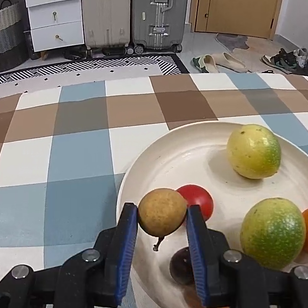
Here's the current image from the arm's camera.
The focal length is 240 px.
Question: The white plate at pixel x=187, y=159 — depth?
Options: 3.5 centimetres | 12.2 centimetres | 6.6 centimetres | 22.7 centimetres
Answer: 22.7 centimetres

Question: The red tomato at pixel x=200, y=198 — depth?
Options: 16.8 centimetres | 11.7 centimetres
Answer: 16.8 centimetres

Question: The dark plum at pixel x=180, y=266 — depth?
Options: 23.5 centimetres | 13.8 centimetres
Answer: 13.8 centimetres

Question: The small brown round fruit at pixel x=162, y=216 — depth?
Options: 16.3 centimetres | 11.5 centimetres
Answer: 11.5 centimetres

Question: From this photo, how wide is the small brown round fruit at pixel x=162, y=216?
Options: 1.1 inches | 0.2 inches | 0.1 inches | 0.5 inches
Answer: 1.1 inches

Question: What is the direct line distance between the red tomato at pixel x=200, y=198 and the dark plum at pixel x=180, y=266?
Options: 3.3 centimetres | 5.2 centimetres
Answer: 5.2 centimetres

